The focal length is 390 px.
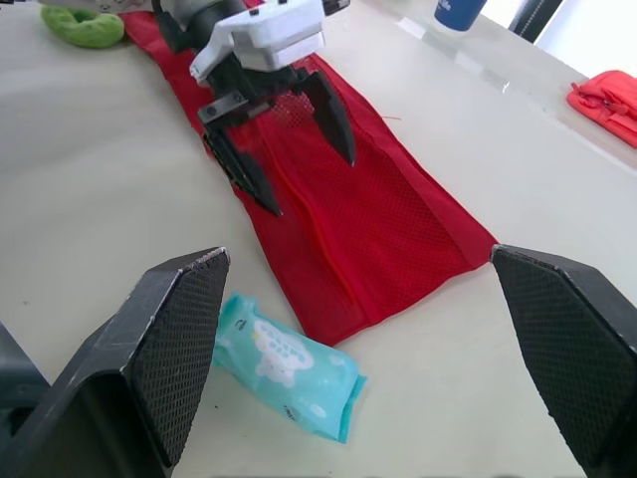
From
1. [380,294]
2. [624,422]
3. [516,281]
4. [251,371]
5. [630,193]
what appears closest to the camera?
[624,422]

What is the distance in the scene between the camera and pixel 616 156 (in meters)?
0.506

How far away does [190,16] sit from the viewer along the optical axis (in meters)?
0.251

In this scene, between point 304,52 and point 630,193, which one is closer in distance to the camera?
point 304,52

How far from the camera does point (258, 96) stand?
0.249m

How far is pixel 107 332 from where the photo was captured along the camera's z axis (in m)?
0.062

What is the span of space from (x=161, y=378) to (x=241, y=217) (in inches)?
9.36

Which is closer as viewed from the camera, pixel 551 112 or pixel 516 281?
pixel 516 281

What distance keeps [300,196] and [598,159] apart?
0.432 metres

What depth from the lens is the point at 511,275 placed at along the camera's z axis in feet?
0.302

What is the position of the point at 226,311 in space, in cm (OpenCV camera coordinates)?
(-5.3, 4.2, 22.4)

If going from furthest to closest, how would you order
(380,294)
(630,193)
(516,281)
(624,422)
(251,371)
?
1. (630,193)
2. (380,294)
3. (251,371)
4. (516,281)
5. (624,422)

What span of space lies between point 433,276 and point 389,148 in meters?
0.139

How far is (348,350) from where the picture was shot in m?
0.256

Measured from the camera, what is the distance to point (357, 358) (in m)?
0.254

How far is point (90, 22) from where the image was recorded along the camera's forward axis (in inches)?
14.37

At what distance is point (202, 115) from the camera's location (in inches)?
9.66

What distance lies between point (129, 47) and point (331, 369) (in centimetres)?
37.0

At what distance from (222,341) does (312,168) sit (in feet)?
0.548

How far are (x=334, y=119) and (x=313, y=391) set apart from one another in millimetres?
192

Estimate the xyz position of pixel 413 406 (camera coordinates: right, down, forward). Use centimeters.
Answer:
(6.0, 10.7, 24.3)

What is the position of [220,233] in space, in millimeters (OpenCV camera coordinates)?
(-71, -3, 284)

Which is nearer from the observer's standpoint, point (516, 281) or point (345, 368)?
point (516, 281)
